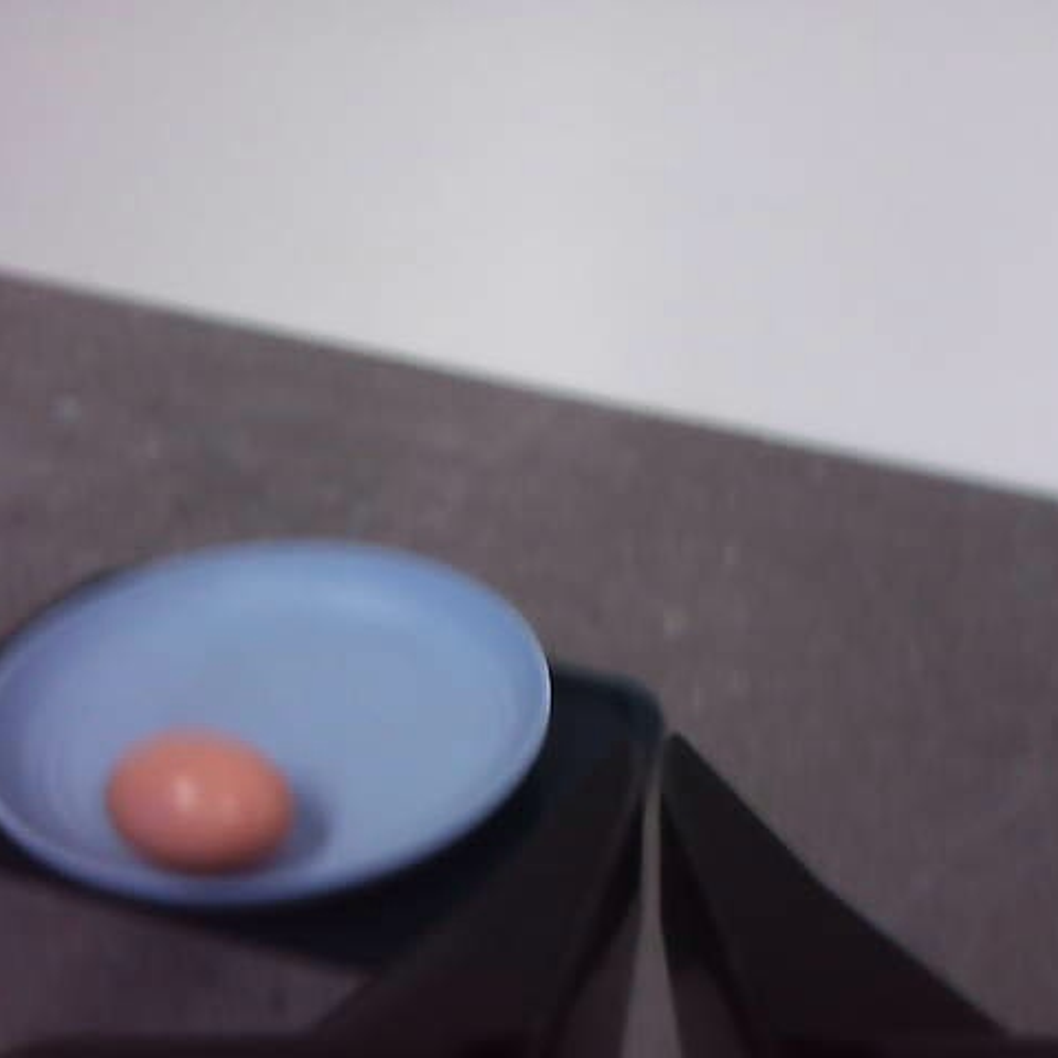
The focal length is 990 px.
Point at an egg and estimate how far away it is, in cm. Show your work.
Location: (195, 799)
Edges: (200, 730), (200, 871)
Apparent span = 871 - 730 = 141 px
Physical span ≈ 4.5 cm
Distance = focal length × physical span / apparent span = 990 × 4.5 / 141 = 31.6 cm
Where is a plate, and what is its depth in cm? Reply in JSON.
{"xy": [375, 671], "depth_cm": 42.7}
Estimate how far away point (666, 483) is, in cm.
65.2
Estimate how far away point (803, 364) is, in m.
0.732
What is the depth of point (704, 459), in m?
0.694
